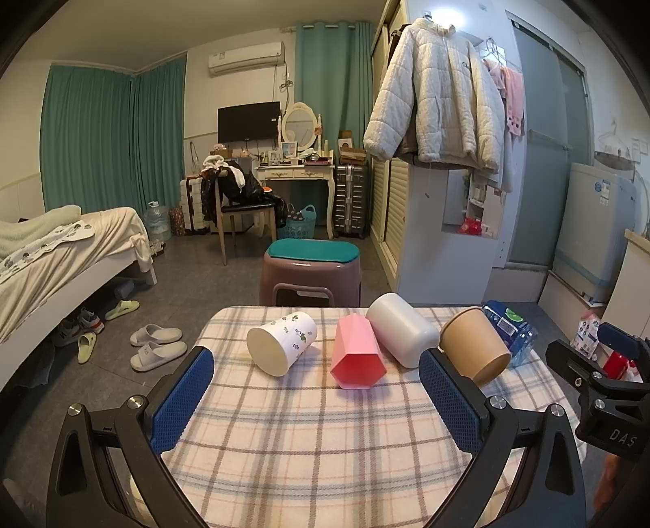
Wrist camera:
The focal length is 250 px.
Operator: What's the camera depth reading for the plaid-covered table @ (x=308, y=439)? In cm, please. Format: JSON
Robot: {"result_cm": 22.7}
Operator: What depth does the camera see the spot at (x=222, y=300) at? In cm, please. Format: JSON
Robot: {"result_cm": 140.6}
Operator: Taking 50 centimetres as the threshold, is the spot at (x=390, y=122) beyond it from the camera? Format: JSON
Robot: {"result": true}
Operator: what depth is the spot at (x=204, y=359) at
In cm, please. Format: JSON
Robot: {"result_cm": 9.8}
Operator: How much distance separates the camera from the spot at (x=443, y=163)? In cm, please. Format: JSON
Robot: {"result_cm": 96.6}
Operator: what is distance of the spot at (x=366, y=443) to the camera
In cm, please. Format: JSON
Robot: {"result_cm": 22.0}
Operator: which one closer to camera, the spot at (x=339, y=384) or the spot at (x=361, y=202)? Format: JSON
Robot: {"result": "spot at (x=339, y=384)"}
